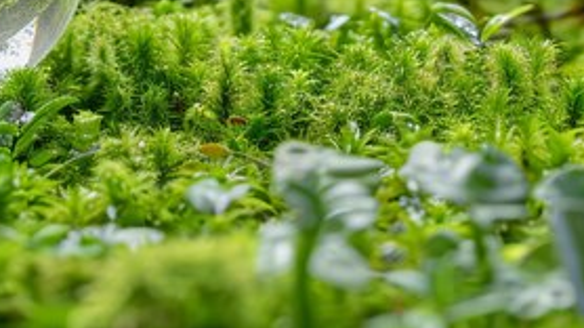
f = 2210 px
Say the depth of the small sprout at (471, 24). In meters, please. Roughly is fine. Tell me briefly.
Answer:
Estimated at 0.62m.
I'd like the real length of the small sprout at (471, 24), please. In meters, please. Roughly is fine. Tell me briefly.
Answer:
Approximately 0.03m.
